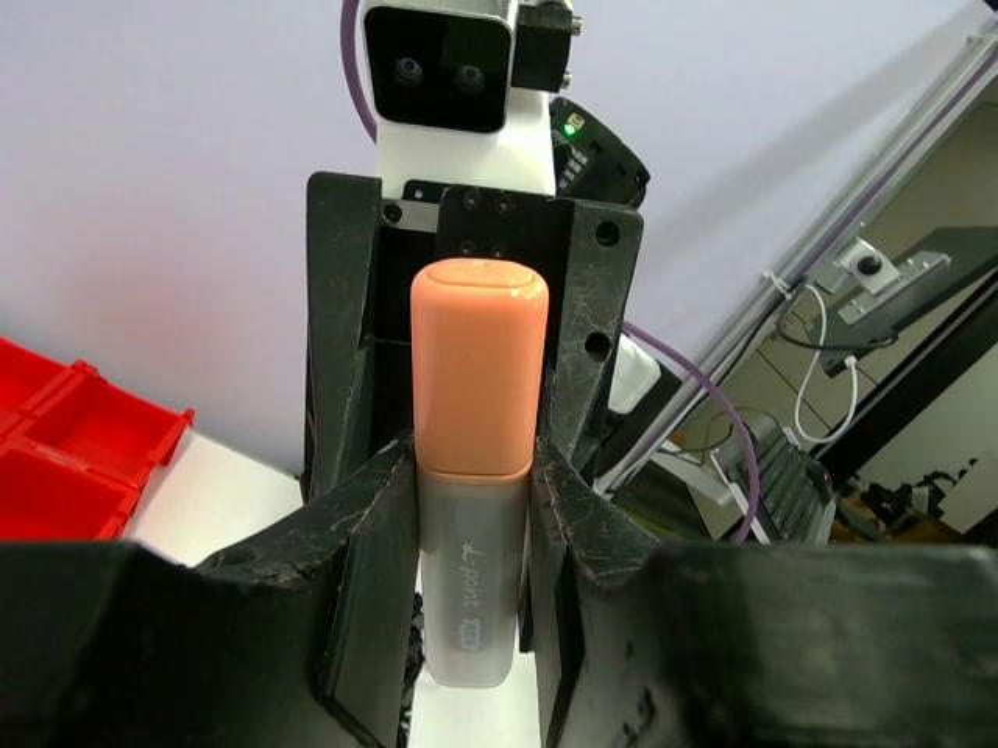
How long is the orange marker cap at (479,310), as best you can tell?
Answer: About 0.040 meters.
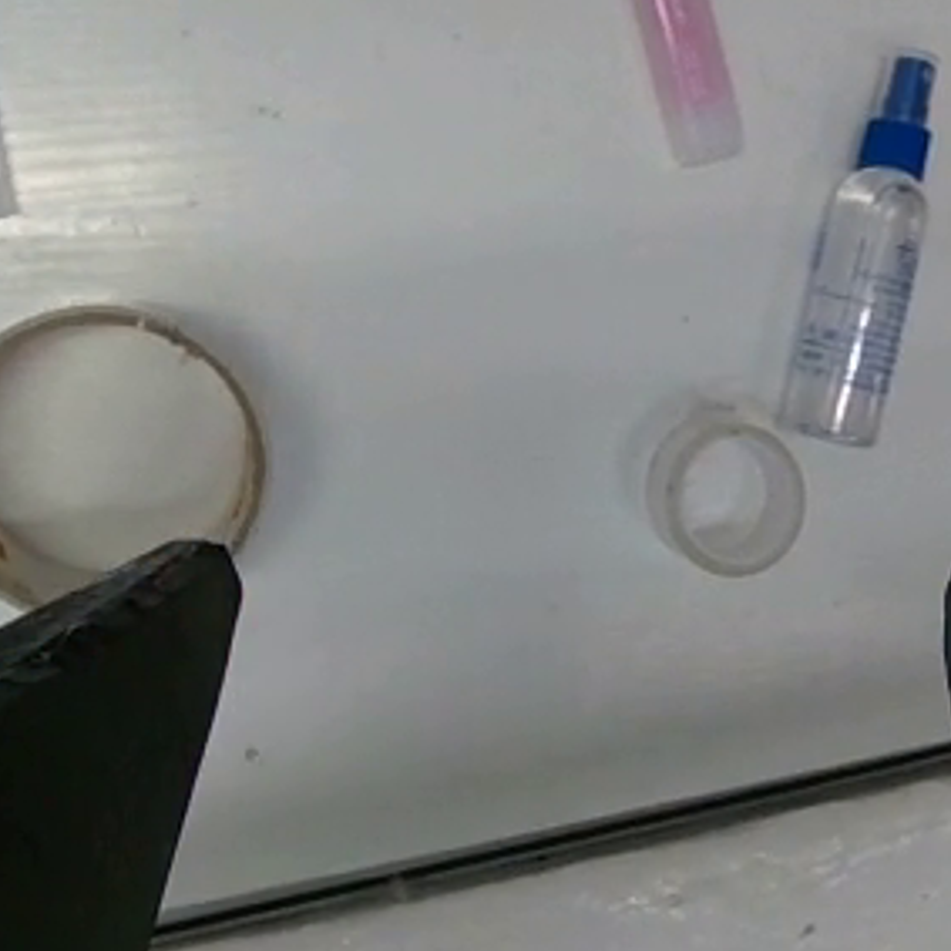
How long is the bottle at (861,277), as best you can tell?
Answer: About 0.129 meters.
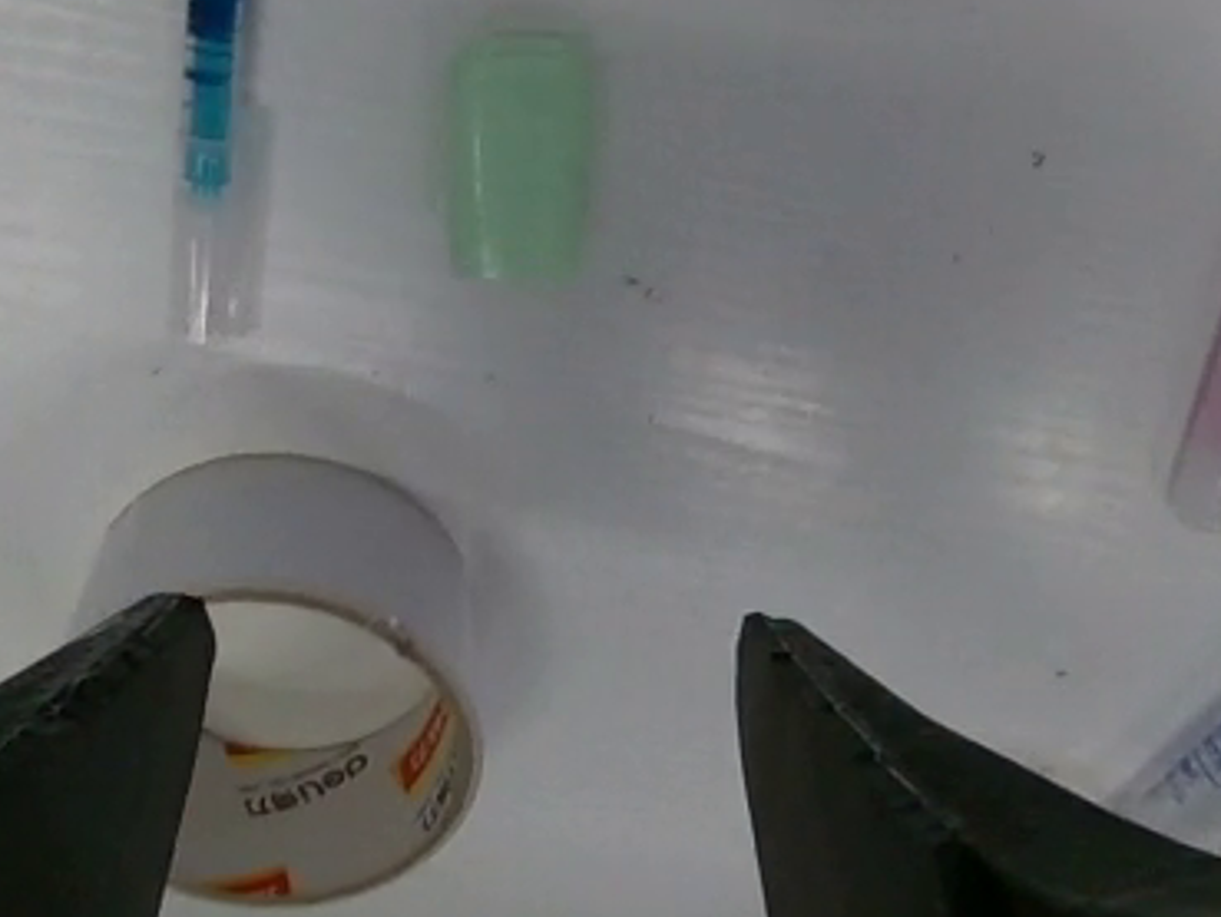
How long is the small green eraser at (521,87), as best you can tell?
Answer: About 0.041 meters.
